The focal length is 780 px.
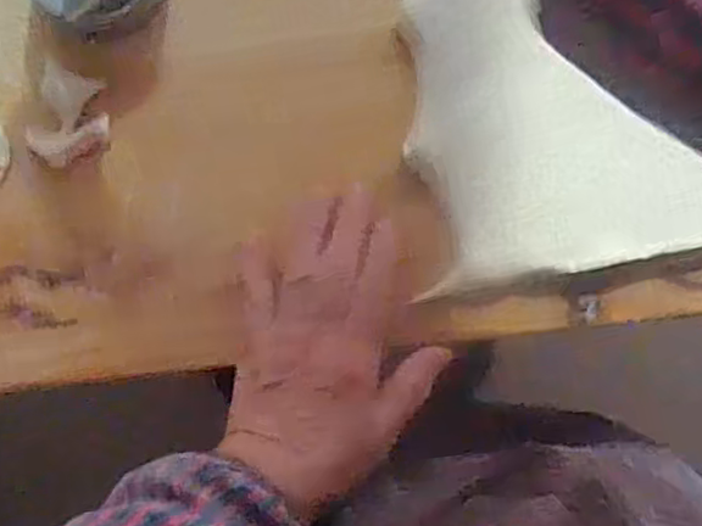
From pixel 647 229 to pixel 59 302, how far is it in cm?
32.6

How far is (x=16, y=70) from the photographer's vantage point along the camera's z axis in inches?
16.87

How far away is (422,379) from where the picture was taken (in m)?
0.43

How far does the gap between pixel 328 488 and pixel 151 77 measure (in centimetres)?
24.5

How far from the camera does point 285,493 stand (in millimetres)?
385

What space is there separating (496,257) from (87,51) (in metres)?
0.26

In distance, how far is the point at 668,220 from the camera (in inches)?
17.31

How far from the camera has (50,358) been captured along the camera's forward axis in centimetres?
43.3

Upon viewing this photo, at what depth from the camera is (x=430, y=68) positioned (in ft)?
1.43

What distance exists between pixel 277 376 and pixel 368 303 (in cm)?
6.2

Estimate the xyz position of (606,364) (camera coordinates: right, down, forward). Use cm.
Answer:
(18.5, 7.6, 61.0)

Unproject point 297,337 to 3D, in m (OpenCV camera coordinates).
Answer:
(-0.029, 0.040, 0.416)

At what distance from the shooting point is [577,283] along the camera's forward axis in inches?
17.87

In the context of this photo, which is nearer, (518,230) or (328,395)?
(328,395)

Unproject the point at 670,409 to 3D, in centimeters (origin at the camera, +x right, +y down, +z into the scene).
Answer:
(22.4, 10.5, 59.4)

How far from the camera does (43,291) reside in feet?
1.42

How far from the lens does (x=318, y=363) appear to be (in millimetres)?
408

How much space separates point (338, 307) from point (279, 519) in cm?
11.3

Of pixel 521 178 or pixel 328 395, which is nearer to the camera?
pixel 328 395

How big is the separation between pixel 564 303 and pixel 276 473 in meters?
0.19
